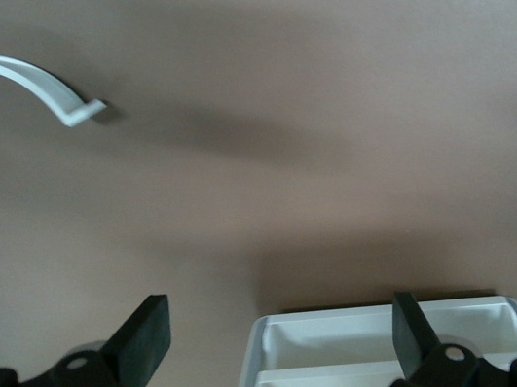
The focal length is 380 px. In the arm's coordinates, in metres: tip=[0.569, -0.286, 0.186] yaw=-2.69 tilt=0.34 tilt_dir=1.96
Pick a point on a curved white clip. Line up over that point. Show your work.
Curved white clip: pixel (41, 83)
Going straight down, the gripper lands at: (299, 139)
Gap right in the image: about -0.211 m
Gap up in the image: about 0.057 m
Image right, in the arm's axes = (cos(yaw), sin(yaw)) = (cos(-2.69), sin(-2.69)) = (-0.900, -0.436)
Image up, in the arm's axes = (-sin(yaw), cos(yaw)) = (0.436, -0.900)
Move = gap right * image right + gap up * image up = -0.211 * (-0.900, -0.436) + 0.057 * (0.436, -0.900) = (0.215, 0.041) m
New position = tip + move = (0.569, -0.286) + (0.215, 0.041) = (0.784, -0.245) m
Distance to move = sqrt(0.215^2 + 0.041^2) = 0.219 m
Lined up before moving (within 0.02 m)? 0.219 >= 0.02, so no
